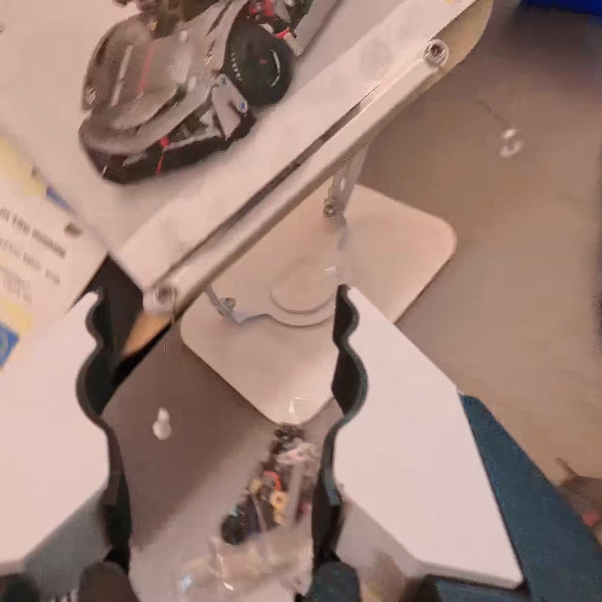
**Question:** If you measured from the camera, would the spot at pixel (242, 96) or the spot at pixel (523, 168) be closer? Answer in a sentence.
**Answer:** In this photo, of the spot at pixel (242, 96) and the spot at pixel (523, 168), the one closer to the camera is the spot at pixel (242, 96).

**Question:** How much distance separates the camera from the spot at pixel (218, 334)? Answer in a sentence.
**Answer:** The camera is separated from the spot at pixel (218, 334) by 41.3 cm.

**Question:** So how far away from us is the spot at pixel (232, 334) in this picture? Answer in a sentence.
**Answer:** Relative to the camera, the spot at pixel (232, 334) sits at a depth of 41.0 cm.

**Question:** In this picture, how far from the camera is the spot at pixel (388, 80)? Answer in a sentence.
**Answer:** The spot at pixel (388, 80) has a depth from the camera of 25.9 cm.

**Question:** Estimate how far from the lens the spot at pixel (468, 133) is. Tell me briefly.
**Answer:** The spot at pixel (468, 133) sits 46.1 cm from the camera.

**Question:** What is the distance between the spot at pixel (388, 80) and the spot at pixel (232, 334), measured point to point? Answer in a sentence.
**Answer:** As the crow flies, the spot at pixel (388, 80) to the spot at pixel (232, 334) is 23.9 cm.

**Question:** Estimate the camera's range to the spot at pixel (16, 441). Use a full sentence.
**Answer:** The distance between the camera and the spot at pixel (16, 441) comes out to 6.9 cm.

**Question:** Roughly how far is the spot at pixel (468, 133) from the spot at pixel (218, 334) in the actual scene? Answer in a sentence.
**Answer:** A straight line from the spot at pixel (468, 133) to the spot at pixel (218, 334) would be 29.8 cm long.

